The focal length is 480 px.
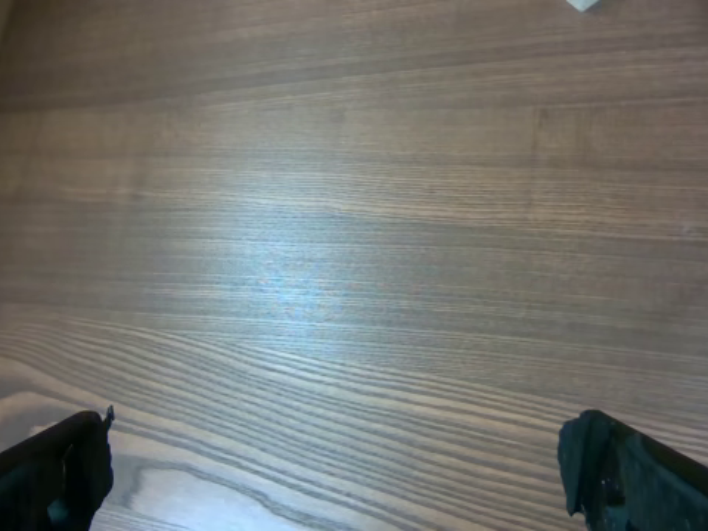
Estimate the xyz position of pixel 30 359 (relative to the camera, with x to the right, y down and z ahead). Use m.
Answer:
(-0.316, 0.091, 0.456)

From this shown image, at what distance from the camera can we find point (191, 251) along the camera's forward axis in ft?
1.43

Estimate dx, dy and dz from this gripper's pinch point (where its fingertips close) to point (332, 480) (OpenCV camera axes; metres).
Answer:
(-0.013, 0.128, 0.265)

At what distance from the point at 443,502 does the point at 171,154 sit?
1.281ft

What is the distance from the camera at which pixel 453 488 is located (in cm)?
33.8

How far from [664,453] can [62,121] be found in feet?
1.99

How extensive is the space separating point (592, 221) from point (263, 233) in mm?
264

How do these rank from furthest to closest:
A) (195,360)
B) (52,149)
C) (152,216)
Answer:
(52,149)
(152,216)
(195,360)

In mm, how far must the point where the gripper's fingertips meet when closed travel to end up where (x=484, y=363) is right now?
277

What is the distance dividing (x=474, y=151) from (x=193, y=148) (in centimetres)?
26.4

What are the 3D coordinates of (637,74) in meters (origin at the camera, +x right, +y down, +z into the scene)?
(0.219, -0.147, 0.370)

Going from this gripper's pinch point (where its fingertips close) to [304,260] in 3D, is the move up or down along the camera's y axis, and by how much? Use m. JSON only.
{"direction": "up", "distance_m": 0.038}

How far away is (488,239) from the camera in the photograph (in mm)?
370

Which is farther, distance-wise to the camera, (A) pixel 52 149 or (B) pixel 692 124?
(A) pixel 52 149

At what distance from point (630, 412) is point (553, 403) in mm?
48

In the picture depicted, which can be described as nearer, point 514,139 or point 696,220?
point 696,220

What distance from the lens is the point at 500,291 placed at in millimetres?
360

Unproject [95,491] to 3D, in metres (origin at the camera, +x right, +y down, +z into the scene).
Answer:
(-0.049, 0.043, 0.089)

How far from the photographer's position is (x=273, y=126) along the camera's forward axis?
17.49 inches

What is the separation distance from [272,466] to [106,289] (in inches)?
9.12

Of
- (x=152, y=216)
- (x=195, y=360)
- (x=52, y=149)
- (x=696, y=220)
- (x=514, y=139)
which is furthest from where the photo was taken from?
(x=52, y=149)

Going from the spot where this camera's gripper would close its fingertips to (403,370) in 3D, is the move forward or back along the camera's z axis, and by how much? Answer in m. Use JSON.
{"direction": "forward", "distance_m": 0.270}

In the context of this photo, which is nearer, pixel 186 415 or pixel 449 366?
pixel 449 366

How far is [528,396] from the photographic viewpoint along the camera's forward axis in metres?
0.34

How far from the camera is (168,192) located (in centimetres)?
45.7

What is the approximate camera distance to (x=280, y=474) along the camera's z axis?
371 mm

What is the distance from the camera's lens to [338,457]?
14.26 inches
